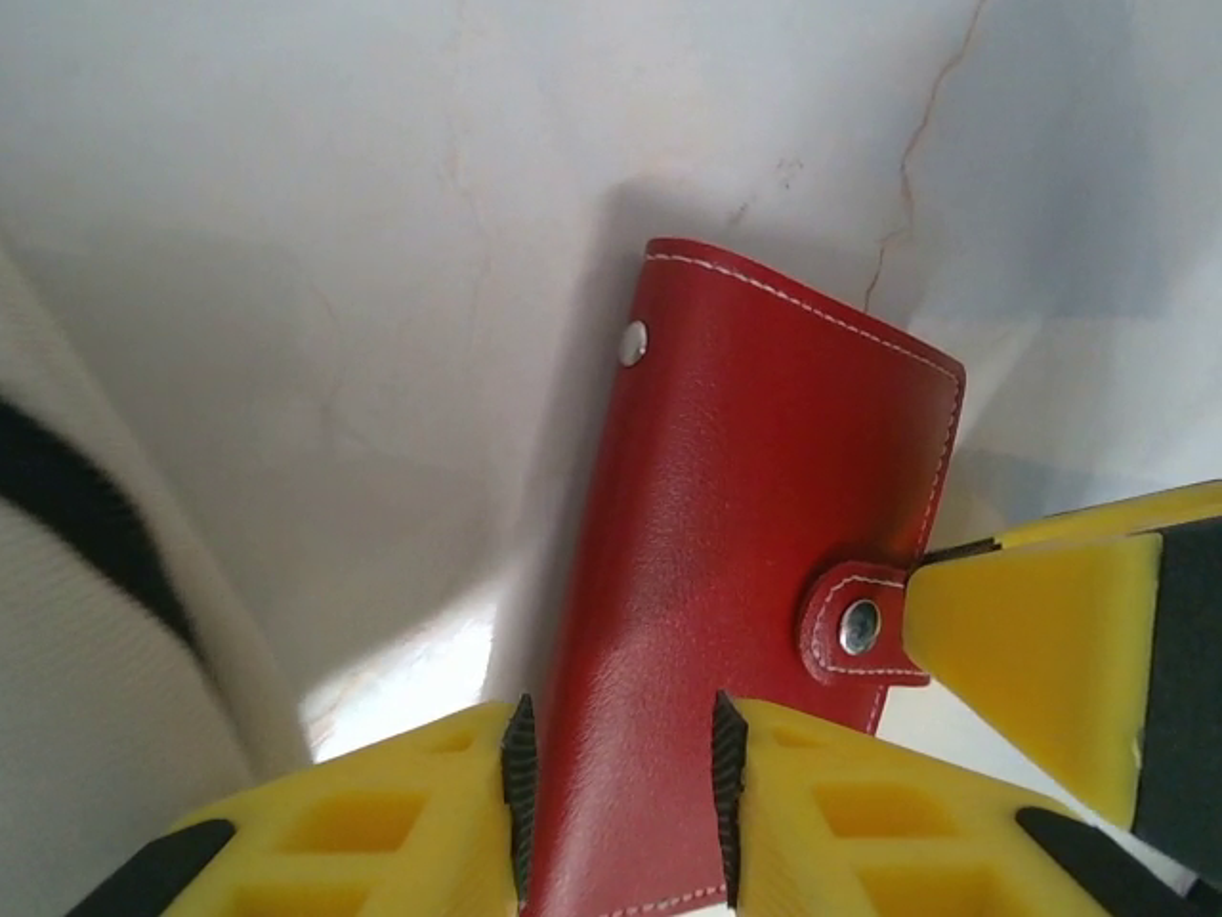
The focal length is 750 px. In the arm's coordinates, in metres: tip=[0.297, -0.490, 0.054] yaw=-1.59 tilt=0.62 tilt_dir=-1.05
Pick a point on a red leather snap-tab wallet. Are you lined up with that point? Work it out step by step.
Red leather snap-tab wallet: pixel (764, 497)
Where the gripper would land, going straight down: (551, 677)
Error right in the picture ≈ 0.036 m
Error up in the picture ≈ 0.024 m
Picture right, in the arm's axes = (cos(yaw), sin(yaw)) = (cos(-1.59), sin(-1.59)) = (-0.019, -1.000)
Picture up, in the arm's axes = (-sin(yaw), cos(yaw)) = (1.000, -0.019)
Move = error right × picture right + error up × picture up = 0.036 × (-0.019, -1.000) + 0.024 × (1.000, -0.019) = (0.023, -0.036) m
Target = tip + move = (0.297, -0.490) + (0.023, -0.036) = (0.320, -0.526) m
Length of the move = √(0.023² + (-0.036)²) = 0.043 m
Lined up (within 0.02 m)? 0.043 ≥ 0.02, so no
